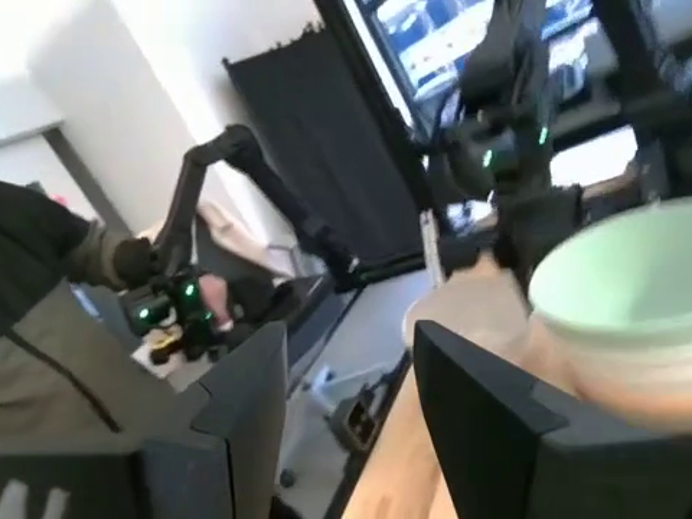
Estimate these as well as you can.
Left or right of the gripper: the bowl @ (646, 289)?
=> Right
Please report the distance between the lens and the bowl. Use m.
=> 0.352 m
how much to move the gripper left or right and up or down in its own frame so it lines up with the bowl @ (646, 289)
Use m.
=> Right 0.242 m, down 0.088 m
